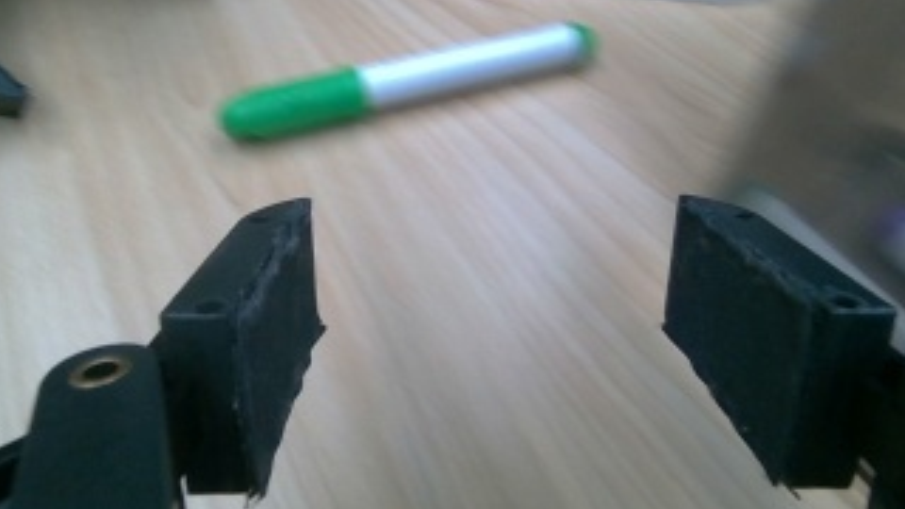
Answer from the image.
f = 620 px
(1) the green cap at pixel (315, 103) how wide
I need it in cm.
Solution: 1.6 centimetres
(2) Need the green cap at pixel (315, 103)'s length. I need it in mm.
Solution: My estimate is 46 millimetres.
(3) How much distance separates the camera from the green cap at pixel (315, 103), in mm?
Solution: Looks like 197 millimetres.
